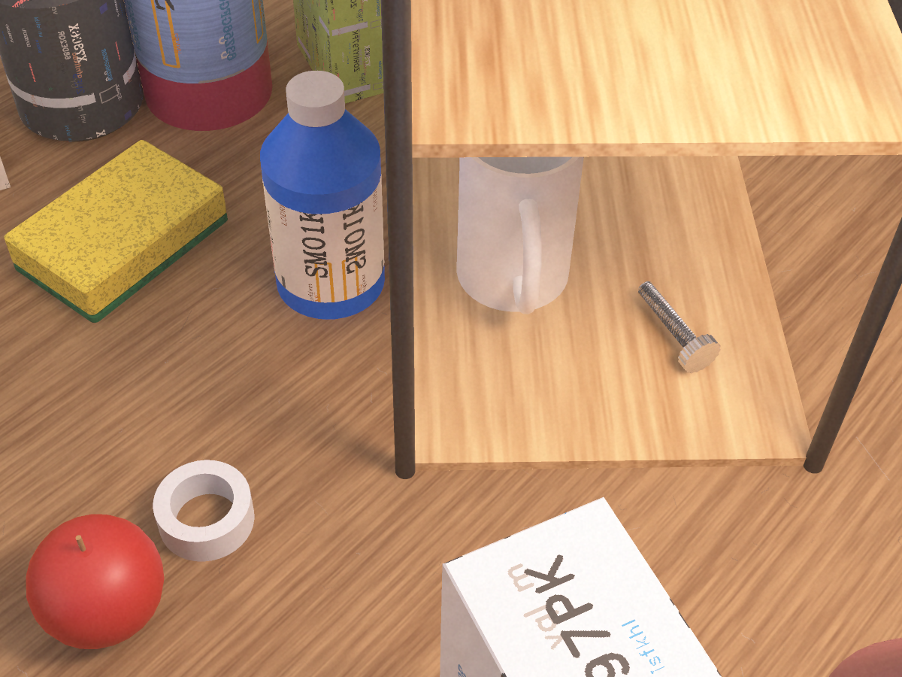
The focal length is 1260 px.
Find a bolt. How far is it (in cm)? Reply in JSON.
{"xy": [691, 344], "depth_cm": 69.7}
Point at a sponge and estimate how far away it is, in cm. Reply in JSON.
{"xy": [116, 229], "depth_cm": 74.7}
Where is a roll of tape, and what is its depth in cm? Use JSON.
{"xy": [193, 487], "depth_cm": 65.5}
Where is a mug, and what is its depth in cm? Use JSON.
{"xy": [512, 218], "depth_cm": 68.2}
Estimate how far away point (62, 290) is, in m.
0.735
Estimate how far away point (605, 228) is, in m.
0.786
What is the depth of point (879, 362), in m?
0.728
